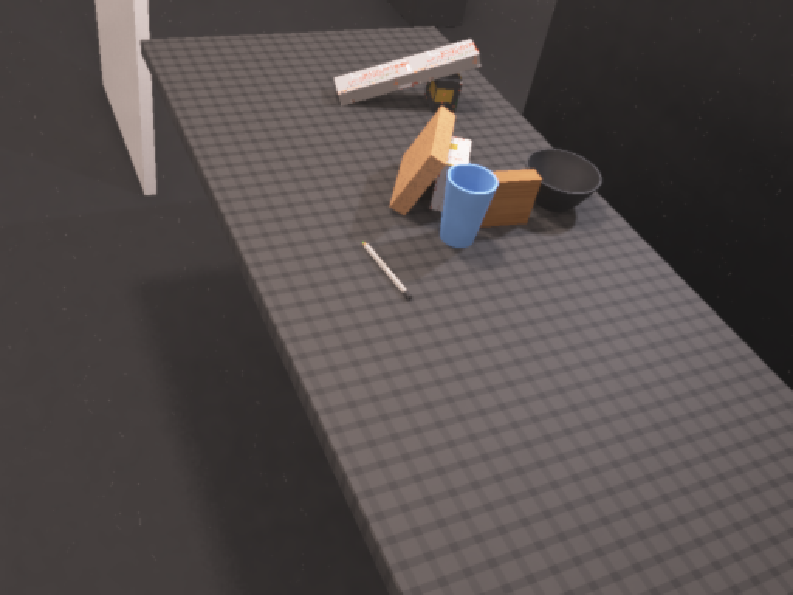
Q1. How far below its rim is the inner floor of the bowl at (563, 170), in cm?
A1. 5.0 cm.

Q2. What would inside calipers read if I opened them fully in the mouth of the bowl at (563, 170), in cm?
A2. 11.2 cm.

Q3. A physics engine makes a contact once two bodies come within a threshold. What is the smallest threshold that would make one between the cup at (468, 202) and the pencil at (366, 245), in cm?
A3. 10.7 cm.

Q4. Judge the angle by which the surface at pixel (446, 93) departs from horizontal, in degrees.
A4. 90 deg.

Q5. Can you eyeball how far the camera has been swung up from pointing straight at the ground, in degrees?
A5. 48 deg.

